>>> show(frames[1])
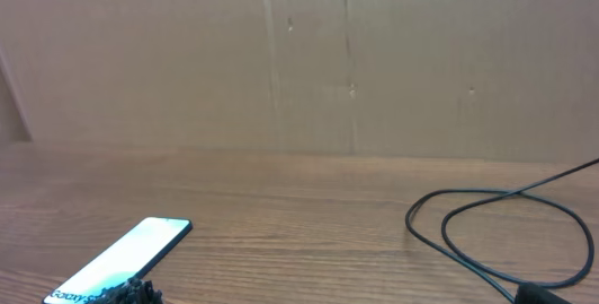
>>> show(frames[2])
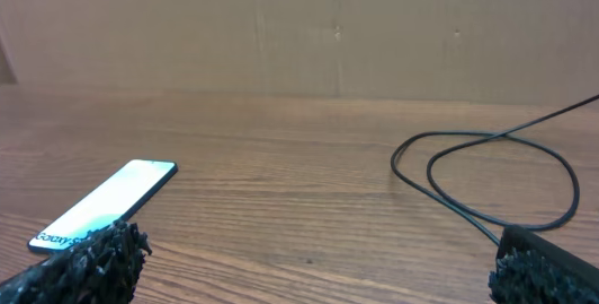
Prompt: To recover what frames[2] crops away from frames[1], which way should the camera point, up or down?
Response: up

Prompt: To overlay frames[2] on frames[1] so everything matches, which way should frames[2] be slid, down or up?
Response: down

